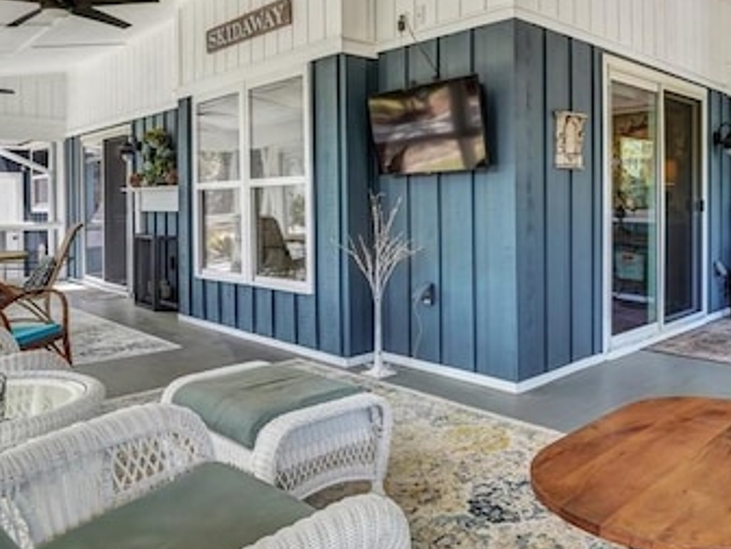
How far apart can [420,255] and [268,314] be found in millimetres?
1657

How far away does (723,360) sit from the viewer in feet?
15.2

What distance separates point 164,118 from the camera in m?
7.59

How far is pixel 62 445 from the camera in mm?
1718

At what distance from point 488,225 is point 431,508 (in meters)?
2.08

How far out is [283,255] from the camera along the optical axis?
18.1ft

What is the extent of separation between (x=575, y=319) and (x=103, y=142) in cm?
736

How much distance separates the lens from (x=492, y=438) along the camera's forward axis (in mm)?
3257

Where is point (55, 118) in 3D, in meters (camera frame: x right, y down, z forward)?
(-4.74, -2.44, 10.36)

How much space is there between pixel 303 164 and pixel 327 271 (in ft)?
2.88

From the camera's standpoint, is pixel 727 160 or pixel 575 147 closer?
pixel 575 147

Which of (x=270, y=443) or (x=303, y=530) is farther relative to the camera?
(x=270, y=443)

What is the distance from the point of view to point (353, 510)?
1.27 m

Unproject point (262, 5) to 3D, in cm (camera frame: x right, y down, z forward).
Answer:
(-86, -227, 537)

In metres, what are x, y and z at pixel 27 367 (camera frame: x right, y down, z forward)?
(-1.31, 0.35, 2.76)

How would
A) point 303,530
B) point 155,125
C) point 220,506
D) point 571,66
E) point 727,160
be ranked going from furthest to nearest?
point 155,125 → point 727,160 → point 571,66 → point 220,506 → point 303,530

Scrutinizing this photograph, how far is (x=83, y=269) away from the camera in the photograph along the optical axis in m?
10.2

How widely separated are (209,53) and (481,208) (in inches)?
134

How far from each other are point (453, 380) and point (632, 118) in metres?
2.58

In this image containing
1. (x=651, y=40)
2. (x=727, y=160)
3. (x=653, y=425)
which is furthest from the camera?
(x=727, y=160)

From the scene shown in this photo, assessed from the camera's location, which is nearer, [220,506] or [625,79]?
[220,506]

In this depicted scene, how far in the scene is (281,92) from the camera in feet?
17.5

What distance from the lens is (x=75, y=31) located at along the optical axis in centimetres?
725
